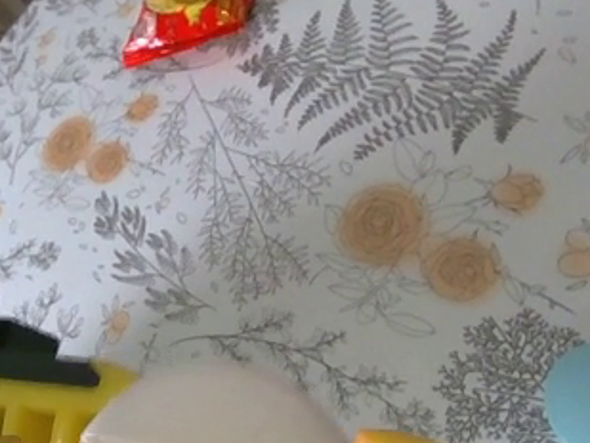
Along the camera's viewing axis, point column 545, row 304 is 29.8 cm out.
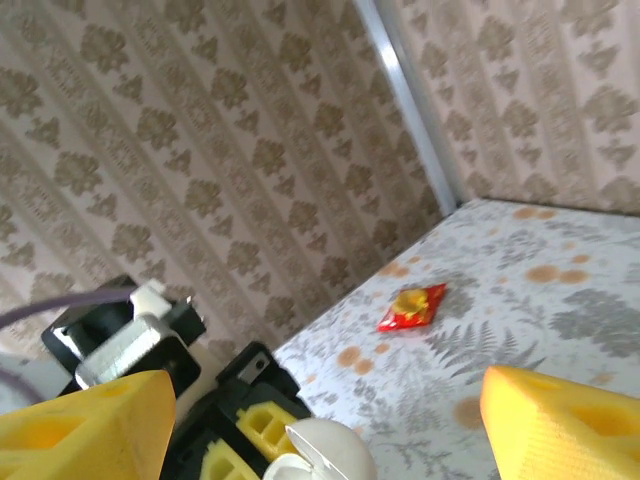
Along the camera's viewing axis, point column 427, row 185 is 88.7 cm out.
